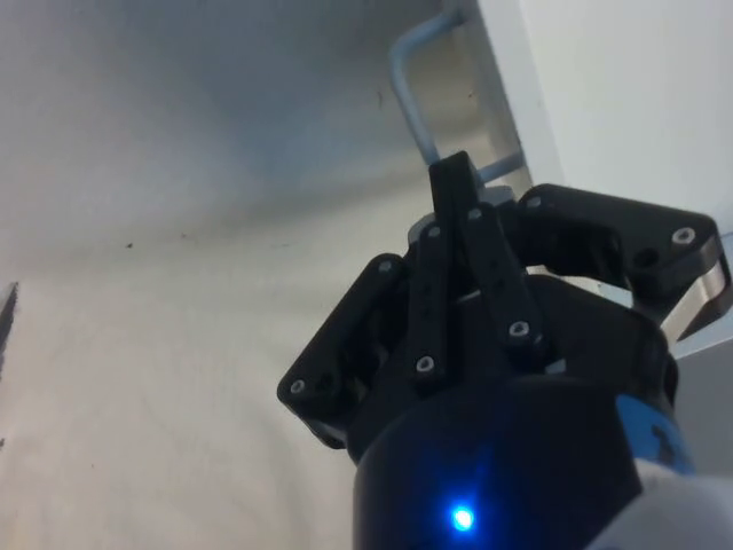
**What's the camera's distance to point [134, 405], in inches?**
19.9

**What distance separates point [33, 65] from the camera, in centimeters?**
37.3

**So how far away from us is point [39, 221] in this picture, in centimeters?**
41.3

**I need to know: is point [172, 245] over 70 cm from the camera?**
no

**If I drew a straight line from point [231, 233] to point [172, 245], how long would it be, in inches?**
1.6

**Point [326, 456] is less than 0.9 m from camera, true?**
yes

